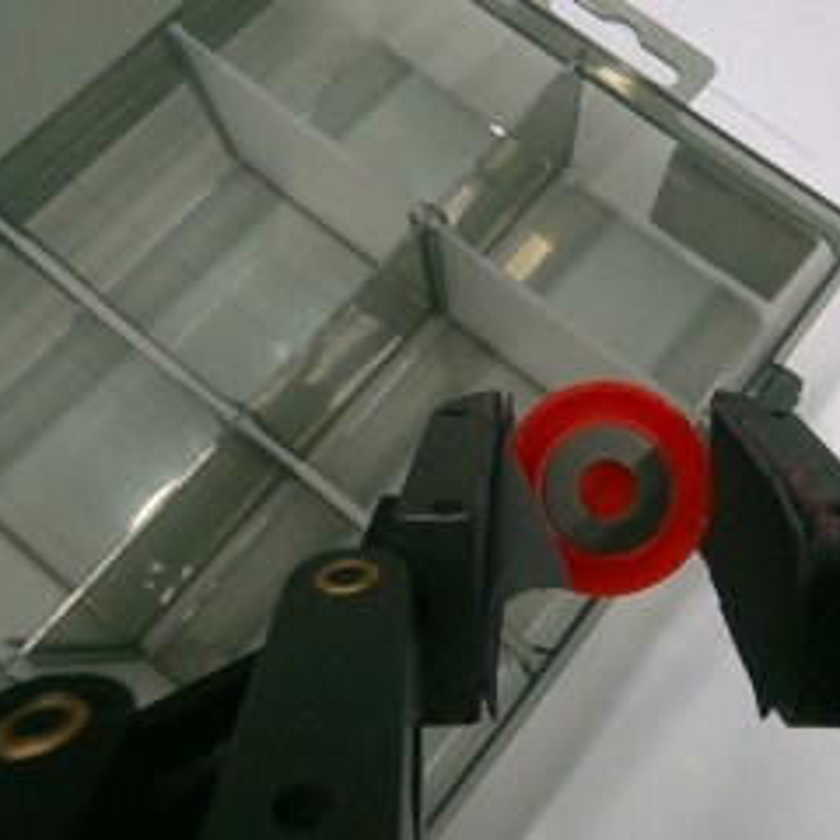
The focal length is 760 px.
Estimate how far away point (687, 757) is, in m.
0.154
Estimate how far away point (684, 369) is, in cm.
17.4
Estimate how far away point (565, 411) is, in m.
0.089
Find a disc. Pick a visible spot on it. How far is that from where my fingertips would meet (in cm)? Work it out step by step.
Where the fingertips would meet: pixel (597, 471), depth ≈ 11.4 cm
Disc: pixel (610, 453), depth ≈ 8.8 cm
Ahead = object depth - fingertip depth = 8.8 - 11.4 = -2.6 cm
Right of the fingertips ≈ -0.1 cm
Down from the fingertips ≈ -0.4 cm
Distance = √(ahead² + right² + down²) = √((-2.6)² + (-0.1)² + (-0.4)²) = 2.6 cm
